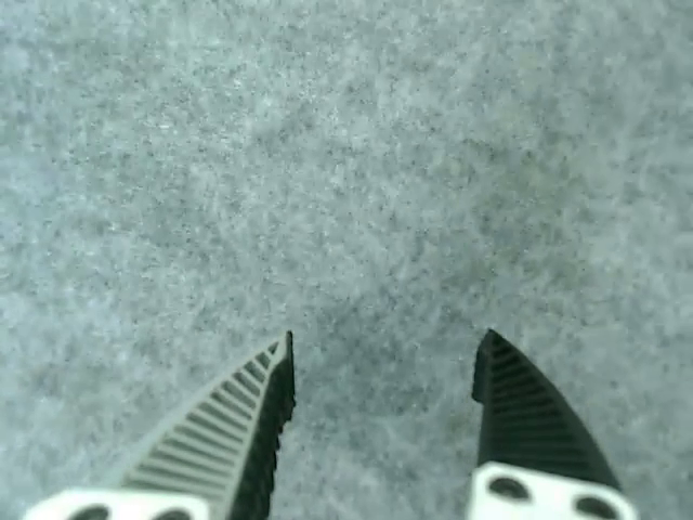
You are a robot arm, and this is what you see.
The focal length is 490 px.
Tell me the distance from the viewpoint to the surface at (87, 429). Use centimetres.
14.1 cm

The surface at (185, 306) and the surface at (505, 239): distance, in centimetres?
10.2 cm

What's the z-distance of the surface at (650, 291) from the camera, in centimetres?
16.7 cm

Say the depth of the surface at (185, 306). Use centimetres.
14.6 cm

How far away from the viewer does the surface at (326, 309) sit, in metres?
0.151 m

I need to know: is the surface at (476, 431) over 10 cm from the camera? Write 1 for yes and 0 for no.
1

